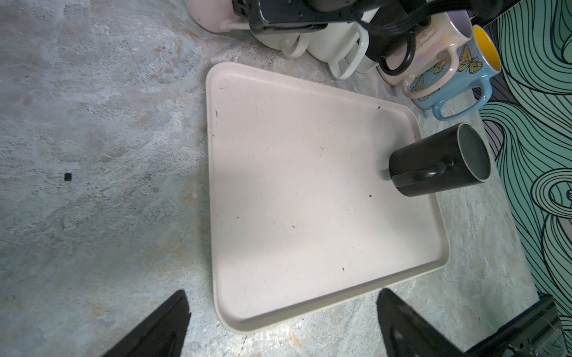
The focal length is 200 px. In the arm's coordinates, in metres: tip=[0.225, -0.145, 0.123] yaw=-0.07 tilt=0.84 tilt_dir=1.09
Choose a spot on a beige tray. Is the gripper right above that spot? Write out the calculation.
Beige tray: pixel (318, 234)
Where the gripper would land: (231, 273)
Error right in the picture ≈ 0.104 m
Error up in the picture ≈ 0.035 m
Picture right, in the arm's axes = (cos(yaw), sin(yaw)) = (cos(-0.07), sin(-0.07)) = (0.998, -0.070)
Picture up, in the arm's axes = (-sin(yaw), cos(yaw)) = (0.070, 0.998)
Move = error right × picture right + error up × picture up = 0.104 × (0.998, -0.070) + 0.035 × (0.070, 0.998) = (0.106, 0.028) m
Target = tip + move = (0.225, -0.145) + (0.106, 0.028) = (0.331, -0.117) m
Distance to move = √(0.106² + 0.028²) = 0.110 m
Lined up (within 0.02 m)? 0.110 ≥ 0.02, so no
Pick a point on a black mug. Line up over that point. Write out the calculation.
Black mug: pixel (445, 161)
Where the gripper would land: (231, 273)
Error right in the picture ≈ 0.245 m
Error up in the picture ≈ 0.118 m
Picture right, in the arm's axes = (cos(yaw), sin(yaw)) = (cos(-0.07), sin(-0.07)) = (0.998, -0.070)
Picture up, in the arm's axes = (-sin(yaw), cos(yaw)) = (0.070, 0.998)
Move = error right × picture right + error up × picture up = 0.245 × (0.998, -0.070) + 0.118 × (0.070, 0.998) = (0.253, 0.101) m
Target = tip + move = (0.225, -0.145) + (0.253, 0.101) = (0.478, -0.044) m
Distance to move = √(0.253² + 0.101²) = 0.272 m
Lined up to begin with (within 0.02 m)? 0.272 ≥ 0.02, so no
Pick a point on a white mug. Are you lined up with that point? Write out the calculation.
White mug: pixel (447, 34)
Where the gripper would land: (231, 273)
Error right in the picture ≈ 0.275 m
Error up in the picture ≈ 0.302 m
Picture right, in the arm's axes = (cos(yaw), sin(yaw)) = (cos(-0.07), sin(-0.07)) = (0.998, -0.070)
Picture up, in the arm's axes = (-sin(yaw), cos(yaw)) = (0.070, 0.998)
Move = error right × picture right + error up × picture up = 0.275 × (0.998, -0.070) + 0.302 × (0.070, 0.998) = (0.296, 0.282) m
Target = tip + move = (0.225, -0.145) + (0.296, 0.282) = (0.521, 0.137) m
Distance to move = √(0.296² + 0.282²) = 0.409 m
Lined up (within 0.02 m)? 0.409 ≥ 0.02, so no
